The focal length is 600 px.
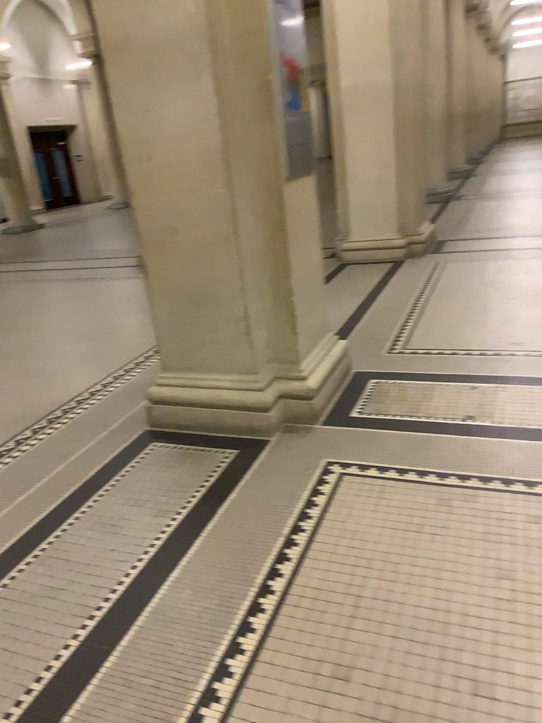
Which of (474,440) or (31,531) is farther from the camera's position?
(474,440)

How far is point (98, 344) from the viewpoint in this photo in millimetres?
4648

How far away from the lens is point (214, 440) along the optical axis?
9.59 ft

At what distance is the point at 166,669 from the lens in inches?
64.9

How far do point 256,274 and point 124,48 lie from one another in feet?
3.71

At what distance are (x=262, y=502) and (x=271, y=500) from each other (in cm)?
4

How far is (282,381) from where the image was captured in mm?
2979

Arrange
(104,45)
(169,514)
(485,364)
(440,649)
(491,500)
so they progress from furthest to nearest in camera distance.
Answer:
(485,364) → (104,45) → (169,514) → (491,500) → (440,649)

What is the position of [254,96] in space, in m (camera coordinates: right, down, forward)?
(-0.07, -1.13, 2.62)

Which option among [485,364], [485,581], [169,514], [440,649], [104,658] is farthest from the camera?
[485,364]

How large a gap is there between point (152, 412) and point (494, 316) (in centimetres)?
254

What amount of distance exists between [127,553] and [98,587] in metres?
0.18

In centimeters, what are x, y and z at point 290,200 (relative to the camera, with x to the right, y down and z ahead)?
(10, -74, 289)

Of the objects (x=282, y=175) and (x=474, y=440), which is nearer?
(x=474, y=440)

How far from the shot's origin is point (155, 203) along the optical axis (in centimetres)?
278

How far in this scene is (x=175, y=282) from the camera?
289 centimetres

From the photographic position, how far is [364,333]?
4184 millimetres

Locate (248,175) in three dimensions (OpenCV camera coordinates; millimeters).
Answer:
(-97, -812, 2721)

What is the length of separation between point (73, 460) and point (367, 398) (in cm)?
152

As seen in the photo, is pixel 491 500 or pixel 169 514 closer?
pixel 491 500

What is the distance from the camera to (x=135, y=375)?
3.91 meters

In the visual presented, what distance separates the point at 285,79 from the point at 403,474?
185 centimetres

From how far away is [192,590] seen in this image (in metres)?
1.94
